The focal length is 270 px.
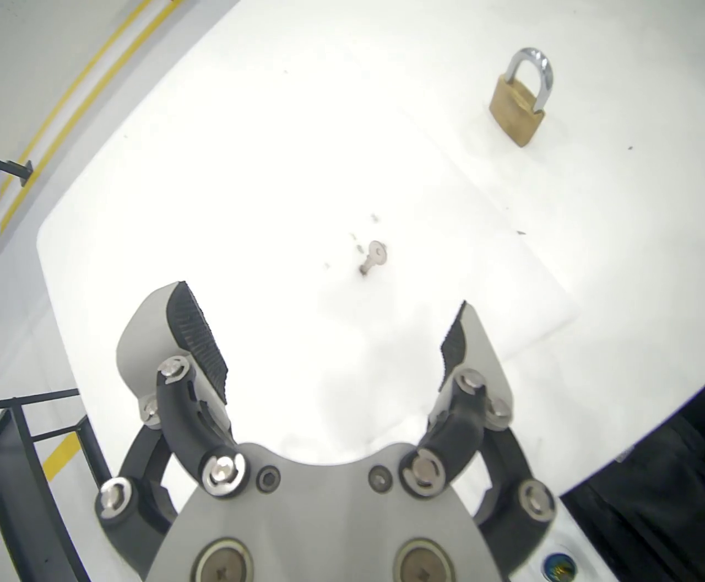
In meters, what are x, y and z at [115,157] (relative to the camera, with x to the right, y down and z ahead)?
(-0.294, -0.184, 0.336)

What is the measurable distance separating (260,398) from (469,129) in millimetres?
295

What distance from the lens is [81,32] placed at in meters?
1.198

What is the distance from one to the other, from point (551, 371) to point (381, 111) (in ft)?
0.832

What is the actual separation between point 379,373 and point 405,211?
0.135 metres

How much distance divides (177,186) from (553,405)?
16.16 inches

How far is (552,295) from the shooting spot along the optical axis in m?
0.184

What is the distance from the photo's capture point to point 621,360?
0.550 feet

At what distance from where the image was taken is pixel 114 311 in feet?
0.994

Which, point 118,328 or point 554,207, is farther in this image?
point 118,328

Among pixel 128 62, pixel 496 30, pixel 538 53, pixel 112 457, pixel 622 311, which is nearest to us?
pixel 538 53

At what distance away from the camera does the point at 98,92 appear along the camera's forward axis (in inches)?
52.49

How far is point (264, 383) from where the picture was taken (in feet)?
0.779

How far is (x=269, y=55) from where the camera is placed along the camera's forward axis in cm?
28.1

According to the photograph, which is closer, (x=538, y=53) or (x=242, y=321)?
(x=538, y=53)

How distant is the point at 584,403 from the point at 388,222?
19.4 cm

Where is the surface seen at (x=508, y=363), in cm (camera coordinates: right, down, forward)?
(12.6, 5.0, 18.6)

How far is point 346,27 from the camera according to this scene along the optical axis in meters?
0.258

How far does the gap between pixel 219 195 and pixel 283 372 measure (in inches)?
7.70

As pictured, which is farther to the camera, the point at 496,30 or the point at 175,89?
the point at 175,89

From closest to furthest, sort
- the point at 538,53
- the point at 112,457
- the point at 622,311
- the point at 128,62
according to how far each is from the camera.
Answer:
the point at 538,53, the point at 622,311, the point at 112,457, the point at 128,62

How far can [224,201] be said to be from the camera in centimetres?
27.4

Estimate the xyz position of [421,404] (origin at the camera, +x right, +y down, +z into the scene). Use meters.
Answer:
(0.068, 0.085, 0.202)
